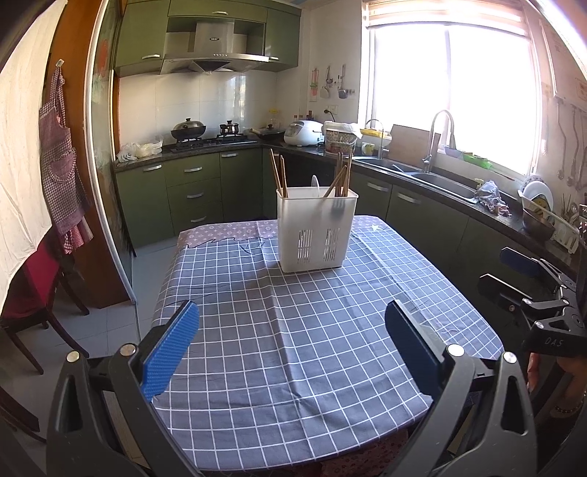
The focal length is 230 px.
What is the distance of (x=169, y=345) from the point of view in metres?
0.075

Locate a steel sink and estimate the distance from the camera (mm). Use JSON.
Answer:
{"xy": [433, 176], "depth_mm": 1117}

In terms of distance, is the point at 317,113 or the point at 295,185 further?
the point at 317,113

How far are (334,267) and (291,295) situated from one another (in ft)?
0.407

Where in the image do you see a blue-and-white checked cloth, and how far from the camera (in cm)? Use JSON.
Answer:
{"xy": [293, 330], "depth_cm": 32.4}

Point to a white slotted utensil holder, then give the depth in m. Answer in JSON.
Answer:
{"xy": [315, 230], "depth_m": 0.406}

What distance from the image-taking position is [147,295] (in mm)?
1270

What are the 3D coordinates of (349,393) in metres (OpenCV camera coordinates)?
(0.073, 0.194, 0.231)

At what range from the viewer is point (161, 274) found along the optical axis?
4.834 feet

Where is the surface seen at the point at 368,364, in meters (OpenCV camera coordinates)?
(0.108, 0.173, 0.269)

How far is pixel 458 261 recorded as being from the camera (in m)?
0.770

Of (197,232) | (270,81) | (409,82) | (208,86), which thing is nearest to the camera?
(197,232)

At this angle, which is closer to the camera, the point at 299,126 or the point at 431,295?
the point at 431,295

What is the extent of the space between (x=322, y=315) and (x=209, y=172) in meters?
1.671

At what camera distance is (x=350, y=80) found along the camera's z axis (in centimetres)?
150.5

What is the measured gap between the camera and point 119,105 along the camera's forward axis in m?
1.329

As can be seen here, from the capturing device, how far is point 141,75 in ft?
4.302

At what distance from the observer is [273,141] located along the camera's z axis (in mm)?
1904

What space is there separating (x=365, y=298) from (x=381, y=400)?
0.645 ft

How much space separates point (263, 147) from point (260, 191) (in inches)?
16.63
